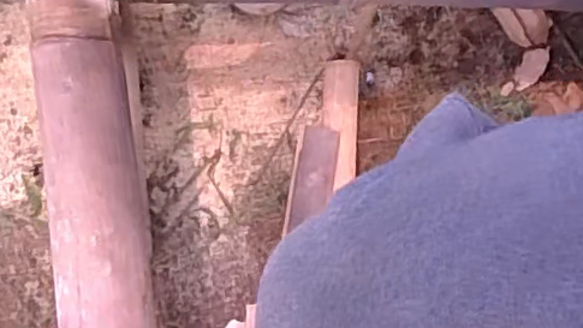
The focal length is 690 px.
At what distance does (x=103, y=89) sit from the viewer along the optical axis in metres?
0.49

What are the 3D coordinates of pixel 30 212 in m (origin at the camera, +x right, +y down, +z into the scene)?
(-0.235, 0.042, 0.646)

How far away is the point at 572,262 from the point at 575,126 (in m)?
0.10

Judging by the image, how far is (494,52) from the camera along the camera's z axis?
2.055ft

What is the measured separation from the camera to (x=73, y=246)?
1.556ft

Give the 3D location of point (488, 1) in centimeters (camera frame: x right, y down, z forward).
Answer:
(16.5, -13.6, 56.1)

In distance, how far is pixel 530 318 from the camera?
193mm

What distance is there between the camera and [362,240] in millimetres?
208

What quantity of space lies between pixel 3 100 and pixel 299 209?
30.4 cm

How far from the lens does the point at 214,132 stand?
2.098ft

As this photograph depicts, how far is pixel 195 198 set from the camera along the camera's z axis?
629 mm

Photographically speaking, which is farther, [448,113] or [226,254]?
[226,254]

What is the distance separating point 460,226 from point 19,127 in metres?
0.55

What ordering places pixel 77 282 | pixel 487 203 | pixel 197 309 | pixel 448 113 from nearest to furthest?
pixel 487 203
pixel 448 113
pixel 77 282
pixel 197 309

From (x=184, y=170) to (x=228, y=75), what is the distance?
0.10 meters

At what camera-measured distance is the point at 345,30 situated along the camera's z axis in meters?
0.65

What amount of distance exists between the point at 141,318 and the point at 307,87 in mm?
266

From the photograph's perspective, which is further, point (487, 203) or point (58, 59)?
point (58, 59)

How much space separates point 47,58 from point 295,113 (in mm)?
232

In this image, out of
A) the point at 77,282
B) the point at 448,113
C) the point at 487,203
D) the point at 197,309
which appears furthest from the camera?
the point at 197,309

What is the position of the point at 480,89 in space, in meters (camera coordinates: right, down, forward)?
(0.174, -0.069, 0.620)

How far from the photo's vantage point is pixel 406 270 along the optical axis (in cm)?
19.7
